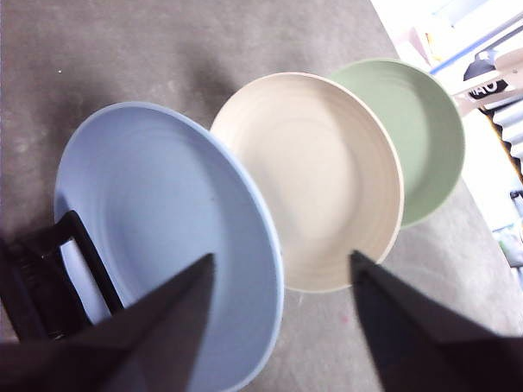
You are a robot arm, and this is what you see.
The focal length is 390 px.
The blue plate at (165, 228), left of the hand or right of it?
Left.

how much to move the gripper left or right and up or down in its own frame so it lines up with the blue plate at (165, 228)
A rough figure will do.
Left 8 centimeters; down 6 centimeters.

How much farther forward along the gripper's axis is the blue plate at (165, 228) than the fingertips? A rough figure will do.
15 centimeters.

